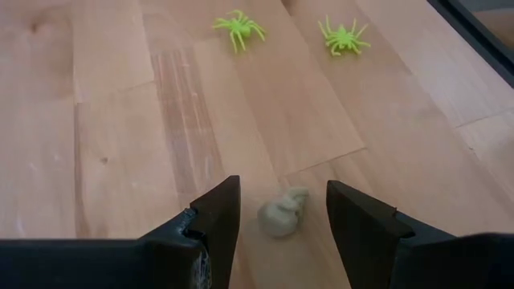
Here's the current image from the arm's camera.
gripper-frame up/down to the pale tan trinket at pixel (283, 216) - 0.5 inches down
